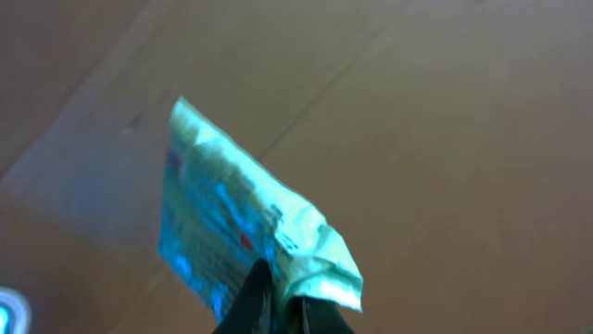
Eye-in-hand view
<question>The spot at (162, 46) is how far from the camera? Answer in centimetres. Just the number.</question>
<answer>22.7</answer>
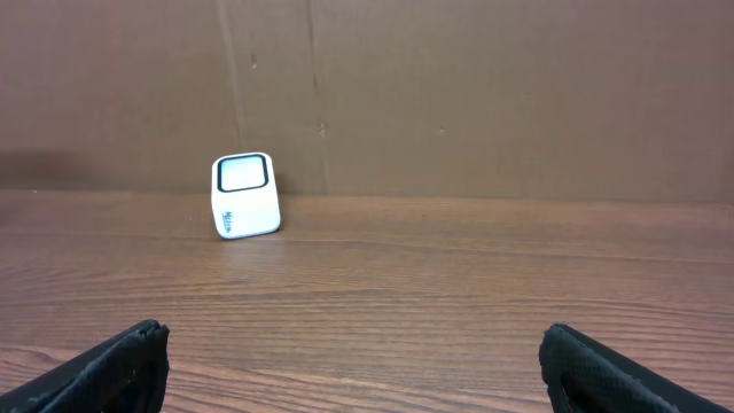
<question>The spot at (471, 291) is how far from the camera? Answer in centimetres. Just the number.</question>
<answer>40.1</answer>
